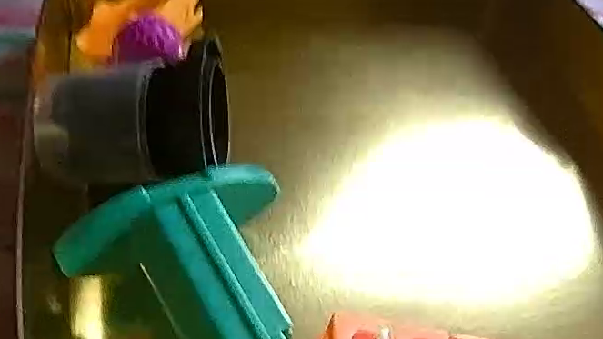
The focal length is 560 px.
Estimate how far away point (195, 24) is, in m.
0.278
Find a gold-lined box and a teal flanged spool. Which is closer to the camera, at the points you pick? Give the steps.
Gold-lined box: at (594, 36), depth ≈ 25.5 cm
Teal flanged spool: at (191, 268), depth ≈ 15.5 cm
Comparison: 15.5 < 25.5
Closer to the camera: teal flanged spool
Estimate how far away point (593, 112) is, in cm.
27.0
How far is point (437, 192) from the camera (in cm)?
24.0
